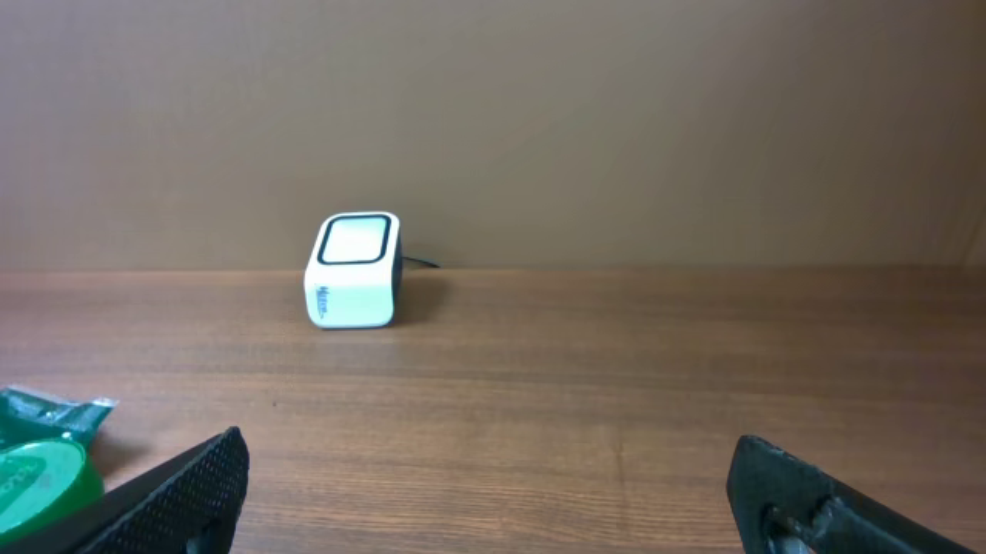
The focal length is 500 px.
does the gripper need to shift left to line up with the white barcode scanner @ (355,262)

Yes

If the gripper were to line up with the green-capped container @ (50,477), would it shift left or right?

Left

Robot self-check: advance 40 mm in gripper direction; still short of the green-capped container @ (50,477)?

Yes

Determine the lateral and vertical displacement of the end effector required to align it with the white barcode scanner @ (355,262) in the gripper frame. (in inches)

Left by 5.5 in, down by 5.1 in

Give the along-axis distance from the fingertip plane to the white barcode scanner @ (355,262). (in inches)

15.8 in

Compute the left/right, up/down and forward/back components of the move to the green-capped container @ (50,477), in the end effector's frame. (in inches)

Left by 8.3 in, down by 4.6 in, forward by 4.0 in

